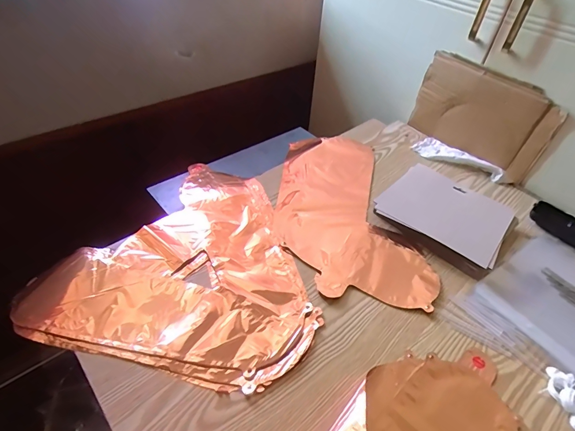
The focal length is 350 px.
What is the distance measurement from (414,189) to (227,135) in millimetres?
728

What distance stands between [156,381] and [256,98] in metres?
0.98

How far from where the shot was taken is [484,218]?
618 mm

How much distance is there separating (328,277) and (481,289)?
233 mm

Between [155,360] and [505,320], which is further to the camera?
[505,320]

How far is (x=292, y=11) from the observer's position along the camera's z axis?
1.15m

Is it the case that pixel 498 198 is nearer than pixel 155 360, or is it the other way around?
pixel 155 360

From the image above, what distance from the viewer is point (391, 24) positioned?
40.60 inches

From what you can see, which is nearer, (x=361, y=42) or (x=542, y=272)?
(x=542, y=272)

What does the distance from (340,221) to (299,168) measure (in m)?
0.17

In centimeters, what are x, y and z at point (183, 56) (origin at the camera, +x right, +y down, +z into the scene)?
(-29.5, -45.3, 99.0)

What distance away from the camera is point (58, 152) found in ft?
2.51

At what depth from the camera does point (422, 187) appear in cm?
65.0

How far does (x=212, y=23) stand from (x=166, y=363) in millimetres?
900

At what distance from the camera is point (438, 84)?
76.8cm

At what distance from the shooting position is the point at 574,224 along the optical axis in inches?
24.39

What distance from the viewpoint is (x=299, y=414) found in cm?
39.1

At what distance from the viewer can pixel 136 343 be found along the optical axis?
0.43 m

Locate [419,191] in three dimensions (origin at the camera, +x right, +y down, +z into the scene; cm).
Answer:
(24.4, -4.5, 64.4)

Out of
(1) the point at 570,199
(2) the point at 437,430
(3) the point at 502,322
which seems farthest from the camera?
(1) the point at 570,199

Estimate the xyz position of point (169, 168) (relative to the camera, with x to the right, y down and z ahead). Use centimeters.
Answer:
(-36.3, -14.6, 107.3)

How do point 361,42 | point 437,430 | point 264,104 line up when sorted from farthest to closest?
1. point 264,104
2. point 361,42
3. point 437,430

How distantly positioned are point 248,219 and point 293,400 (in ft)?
0.96
